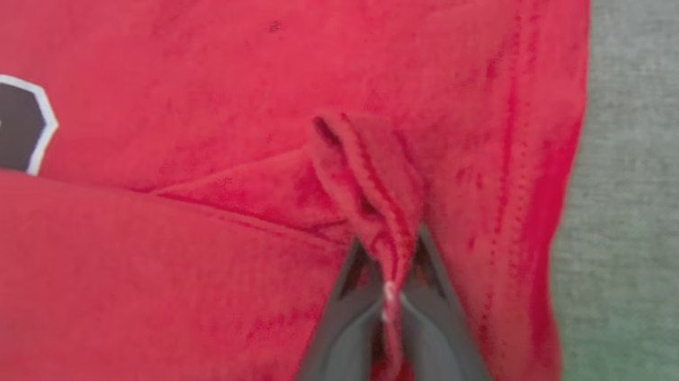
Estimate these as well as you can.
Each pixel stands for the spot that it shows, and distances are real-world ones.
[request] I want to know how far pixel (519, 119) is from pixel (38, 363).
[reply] 131mm.
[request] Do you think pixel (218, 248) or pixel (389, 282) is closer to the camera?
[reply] Pixel (389, 282).
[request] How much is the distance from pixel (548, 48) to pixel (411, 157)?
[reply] 42mm.
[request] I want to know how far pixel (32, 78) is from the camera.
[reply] 140mm.
